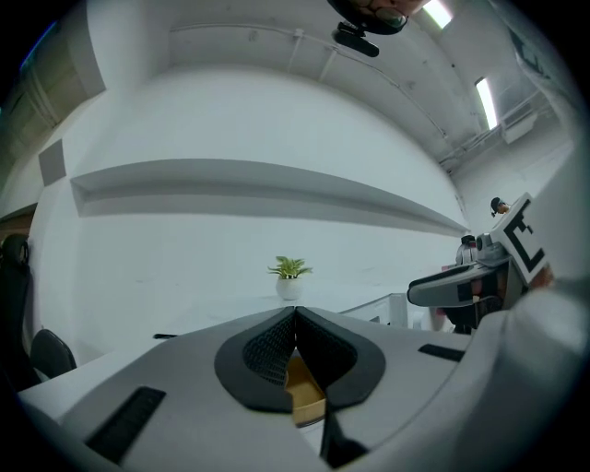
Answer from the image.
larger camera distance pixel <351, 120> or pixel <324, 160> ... Pixel <351, 120>
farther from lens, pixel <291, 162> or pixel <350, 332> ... Pixel <291, 162>
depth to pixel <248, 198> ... 605 millimetres
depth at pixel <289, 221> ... 637 millimetres
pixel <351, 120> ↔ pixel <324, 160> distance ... 650 millimetres
